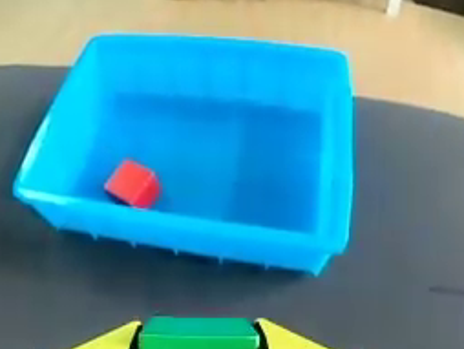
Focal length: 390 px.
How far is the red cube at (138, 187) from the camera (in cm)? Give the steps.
Physical size: about 3.8 cm
Opposite edges: (114, 172), (155, 198)
Apparent size = sqrt((155 - 114)^2 + (198 - 172)^2) = 49 px
Distance from the camera = focal length * physical size / apparent size = 390 * 3.8 / 49 = 30.2 cm
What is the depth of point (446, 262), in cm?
26.7
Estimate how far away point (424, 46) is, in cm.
137.9
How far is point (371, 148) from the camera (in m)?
0.324
